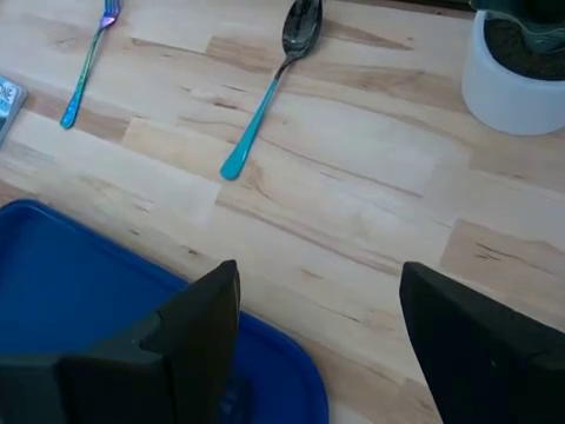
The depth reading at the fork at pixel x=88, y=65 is 498 millimeters.
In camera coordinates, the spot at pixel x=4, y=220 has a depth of 454 millimeters.
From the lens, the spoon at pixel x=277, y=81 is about 394 millimeters away.
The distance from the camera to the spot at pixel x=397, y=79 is 355 millimeters.
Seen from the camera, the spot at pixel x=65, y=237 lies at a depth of 442 millimeters.
